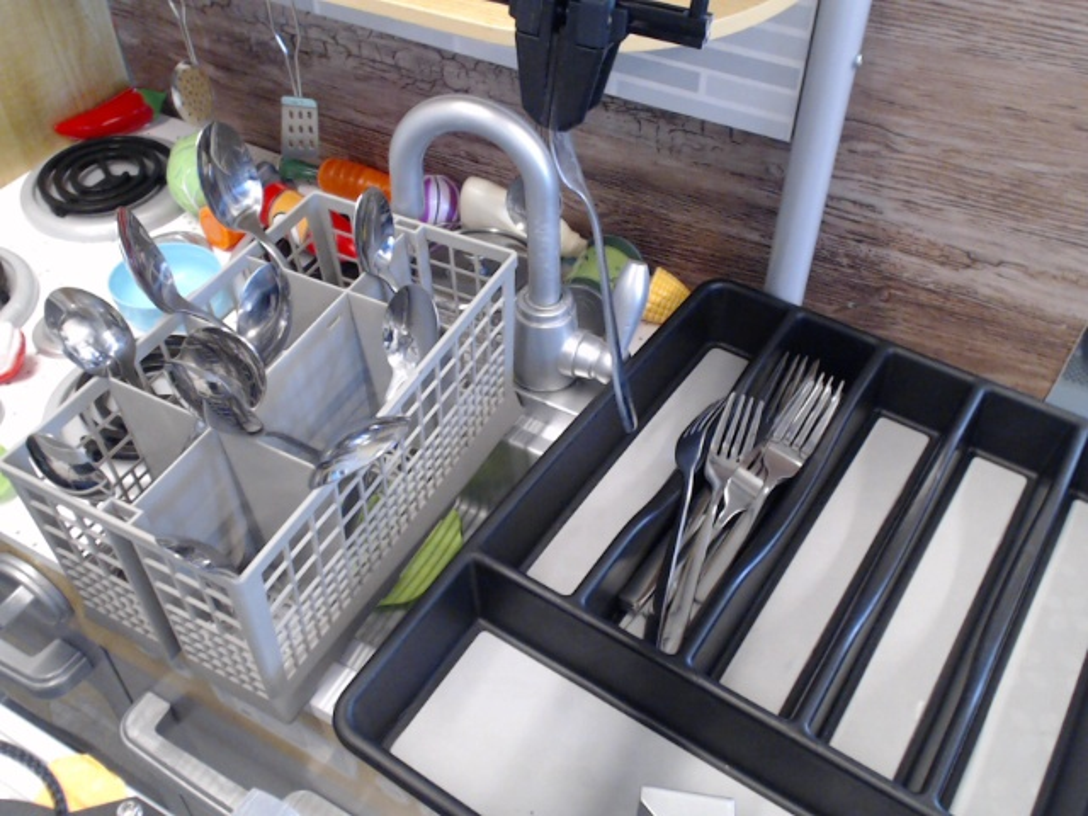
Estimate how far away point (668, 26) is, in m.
0.366
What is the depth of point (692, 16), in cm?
36.3
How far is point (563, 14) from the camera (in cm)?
37.7
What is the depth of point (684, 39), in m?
0.367
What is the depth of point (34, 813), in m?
0.258
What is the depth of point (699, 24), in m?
0.362
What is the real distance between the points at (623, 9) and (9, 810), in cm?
31.2
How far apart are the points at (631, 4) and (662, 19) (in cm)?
1.2
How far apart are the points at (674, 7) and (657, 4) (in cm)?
0.6
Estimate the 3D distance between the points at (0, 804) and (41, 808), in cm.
1.1
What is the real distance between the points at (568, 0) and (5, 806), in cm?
30.8
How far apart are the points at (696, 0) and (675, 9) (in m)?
0.010
